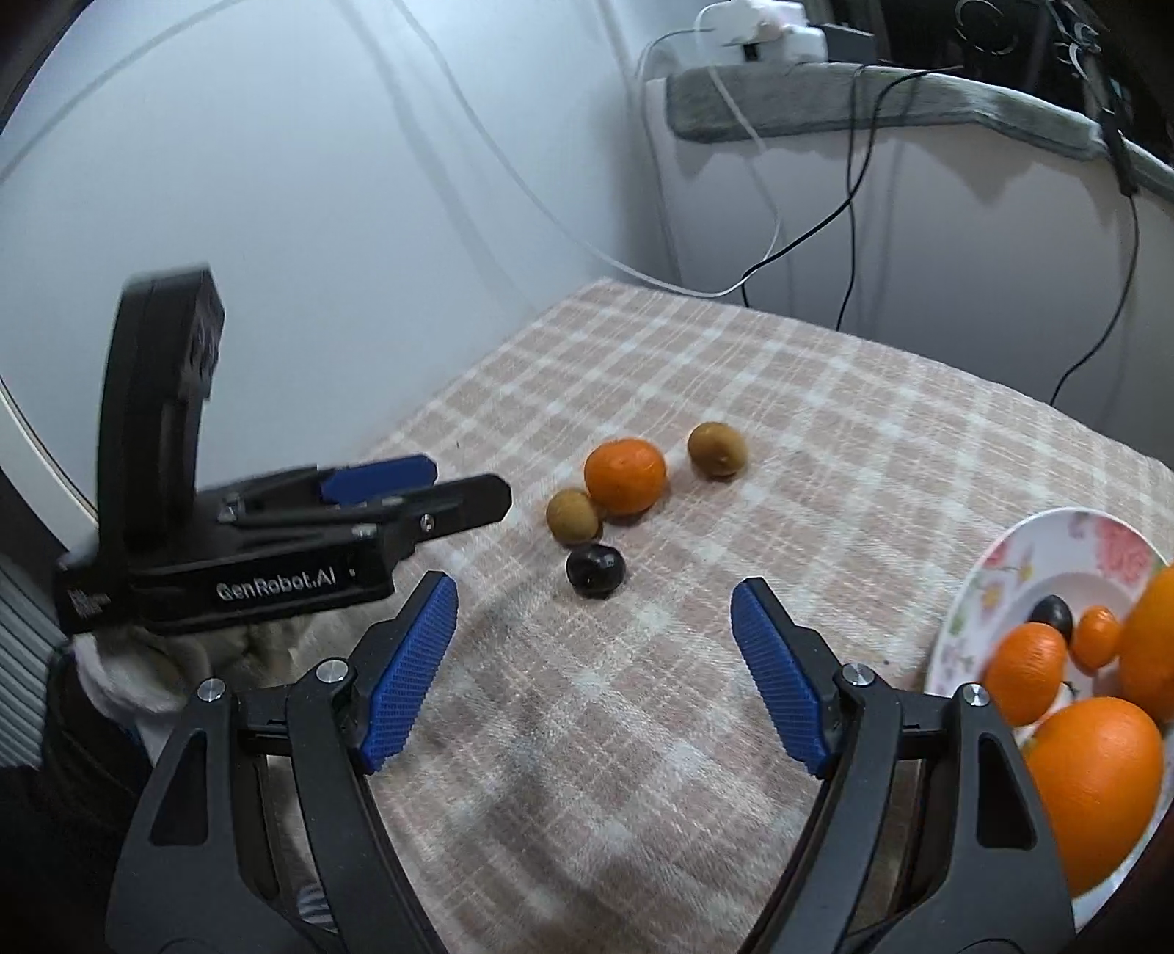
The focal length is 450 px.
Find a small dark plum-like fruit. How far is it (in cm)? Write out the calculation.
Location: (594, 572)
Endpoints: (566, 569), (626, 569)
Apparent size = 626 - 566 = 60 px
Physical size ~ 2.6 cm
Depth = focal length * physical size / apparent size = 450 * 2.6 / 60 = 19.5 cm
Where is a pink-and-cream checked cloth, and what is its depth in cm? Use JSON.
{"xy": [660, 734], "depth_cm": 14.3}
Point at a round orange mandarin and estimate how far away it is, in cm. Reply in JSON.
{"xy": [625, 475], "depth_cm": 20.6}
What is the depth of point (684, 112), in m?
0.346
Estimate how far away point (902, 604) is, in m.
0.148
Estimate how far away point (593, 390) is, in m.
0.301
